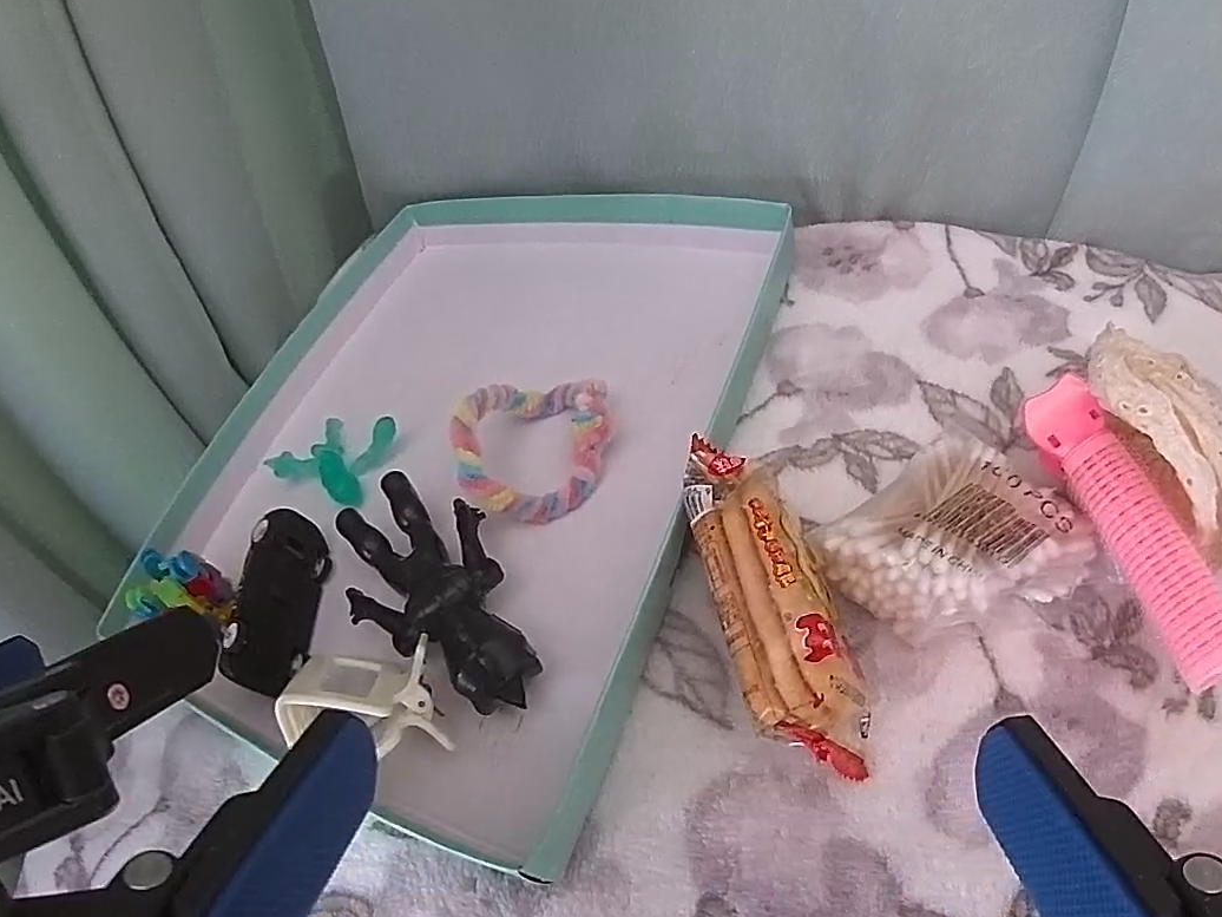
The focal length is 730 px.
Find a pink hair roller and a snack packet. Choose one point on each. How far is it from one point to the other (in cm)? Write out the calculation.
Pink hair roller: pixel (1203, 633), depth ≈ 15.1 cm
Snack packet: pixel (797, 675), depth ≈ 18.2 cm
Offset in the image plane ≈ 10.8 cm
Depth offset = 18.2 − 15.1 = 3.1 cm
Straight-line distance = √(offset in the image plane² + depth offset²) = √(10.8² + 3.1²) = 11.2 cm
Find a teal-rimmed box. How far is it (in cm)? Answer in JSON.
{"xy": [541, 862], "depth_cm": 17.6}
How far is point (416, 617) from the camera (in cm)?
22.2
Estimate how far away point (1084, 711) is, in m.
0.190
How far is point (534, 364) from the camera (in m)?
0.320
